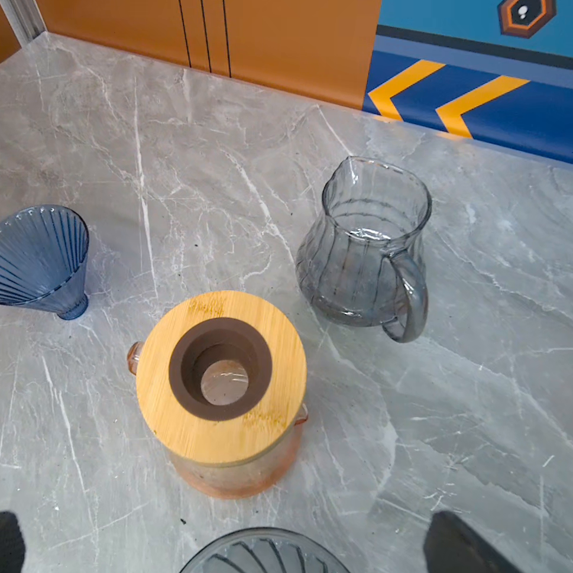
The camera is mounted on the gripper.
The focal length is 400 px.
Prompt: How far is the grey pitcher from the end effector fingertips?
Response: 23.5 centimetres.

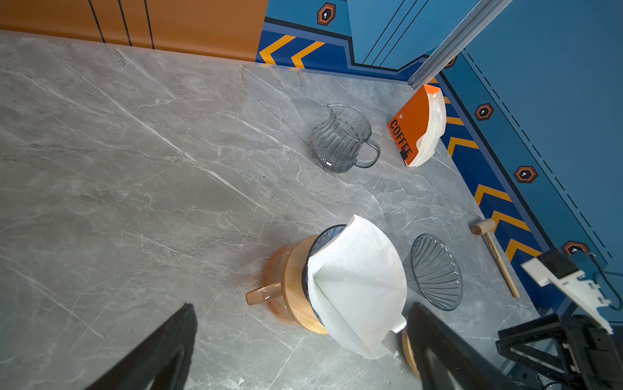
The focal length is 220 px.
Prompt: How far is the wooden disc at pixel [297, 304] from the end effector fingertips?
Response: 14.8 centimetres.

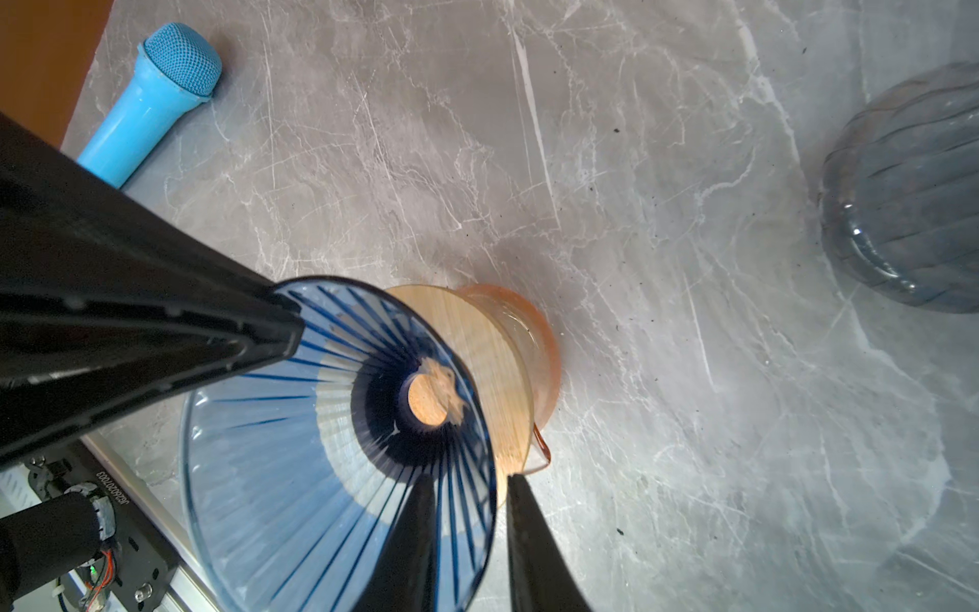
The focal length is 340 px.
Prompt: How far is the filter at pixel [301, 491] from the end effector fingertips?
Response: 6.7 centimetres.

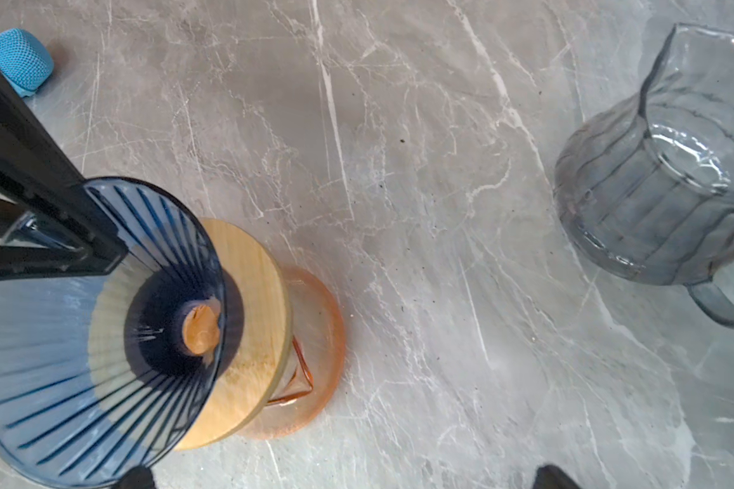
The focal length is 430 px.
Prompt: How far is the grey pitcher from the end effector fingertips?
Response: 19.2 centimetres.

